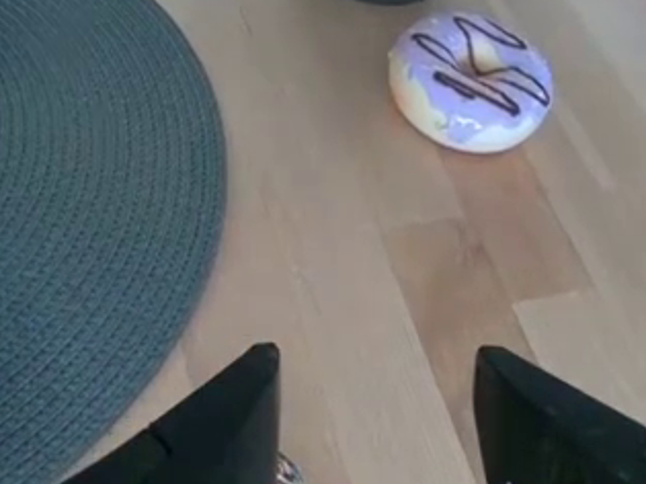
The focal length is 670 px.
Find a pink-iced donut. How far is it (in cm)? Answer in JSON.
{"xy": [472, 76], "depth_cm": 32.2}
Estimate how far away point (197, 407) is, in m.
0.080
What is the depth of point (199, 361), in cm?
24.8
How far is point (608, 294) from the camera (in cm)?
30.3
